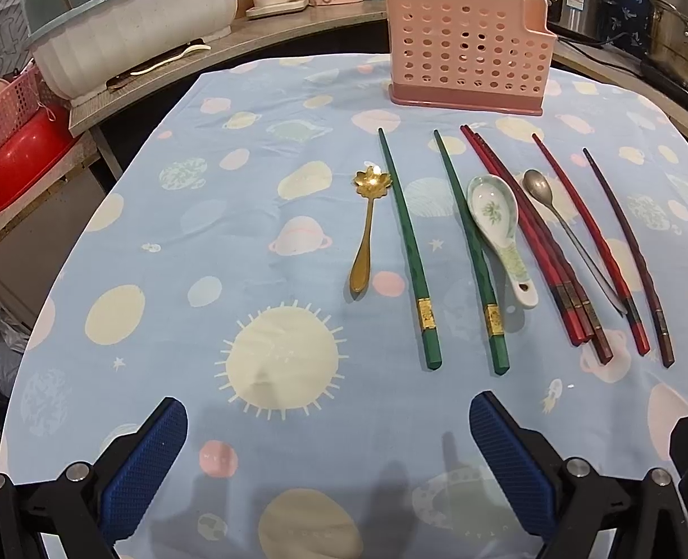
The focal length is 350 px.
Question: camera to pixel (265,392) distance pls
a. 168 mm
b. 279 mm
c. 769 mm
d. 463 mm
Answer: a. 168 mm

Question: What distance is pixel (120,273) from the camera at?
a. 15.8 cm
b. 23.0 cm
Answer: b. 23.0 cm

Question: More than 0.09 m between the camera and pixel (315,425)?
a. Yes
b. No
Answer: a. Yes

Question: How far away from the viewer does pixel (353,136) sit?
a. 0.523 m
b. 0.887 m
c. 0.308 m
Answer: c. 0.308 m

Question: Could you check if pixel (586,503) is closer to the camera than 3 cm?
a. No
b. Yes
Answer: a. No

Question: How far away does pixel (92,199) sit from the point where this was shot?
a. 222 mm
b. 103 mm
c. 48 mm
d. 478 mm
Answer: d. 478 mm

